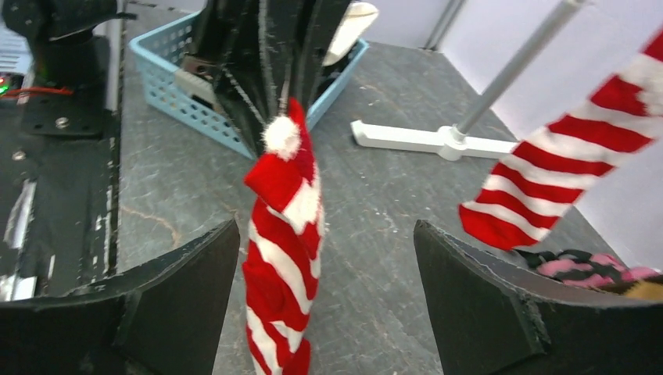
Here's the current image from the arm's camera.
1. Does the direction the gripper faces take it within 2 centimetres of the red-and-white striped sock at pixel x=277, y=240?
No.
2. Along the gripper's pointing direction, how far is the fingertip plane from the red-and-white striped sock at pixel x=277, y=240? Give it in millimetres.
7 millimetres.
